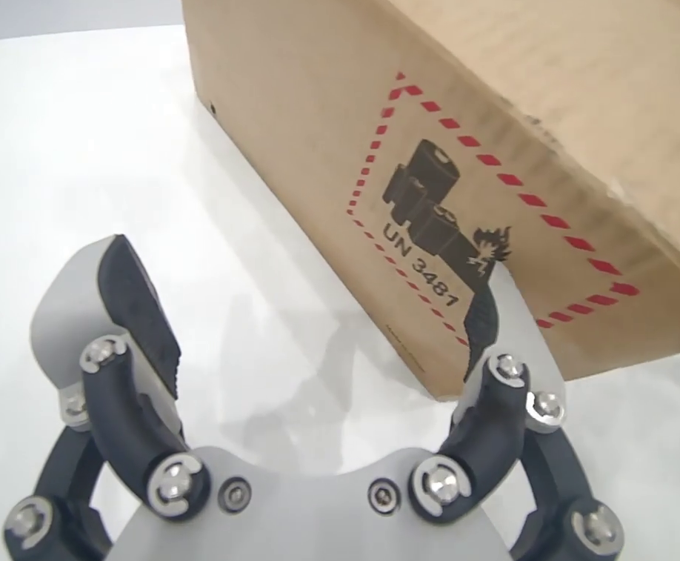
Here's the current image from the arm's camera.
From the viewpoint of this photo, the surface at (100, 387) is 7.0 cm away.
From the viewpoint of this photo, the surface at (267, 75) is 17.0 cm away.
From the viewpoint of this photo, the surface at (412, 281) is 17.2 cm away.
